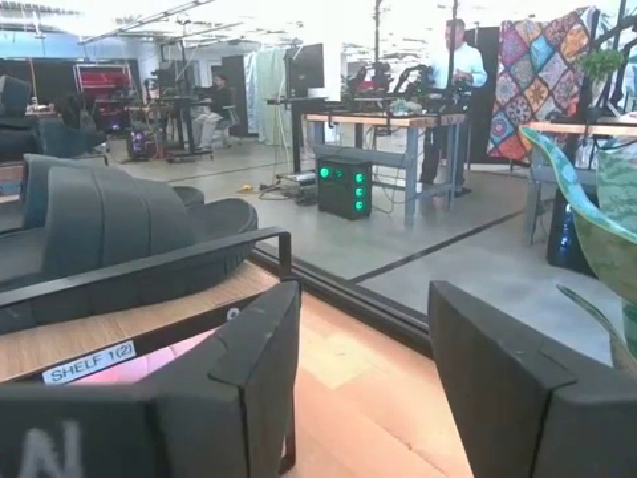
| lens-to-point at (422, 440) distance | 0.3 m |
| range the point at (585, 413) to the point at (386, 248) | 3.3 m |
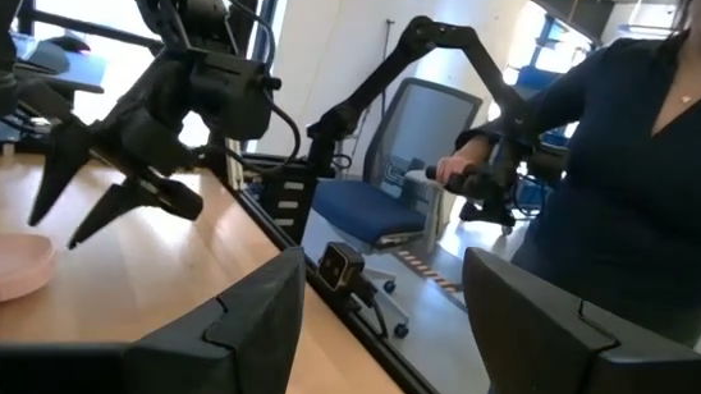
| lens-to-point at (301, 95) distance | 3.1 m |
| range the point at (315, 10) to the point at (549, 302) | 3.1 m |
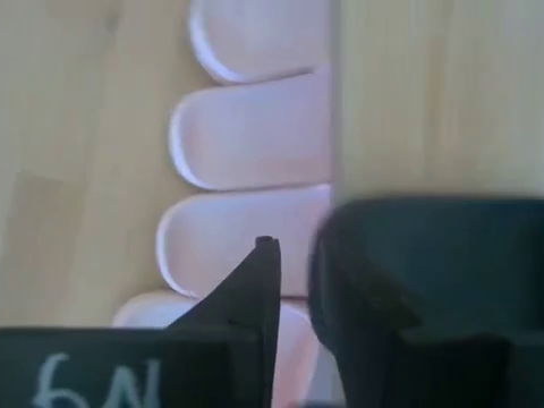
| lens-to-point at (396, 86) distance | 0.2 m |
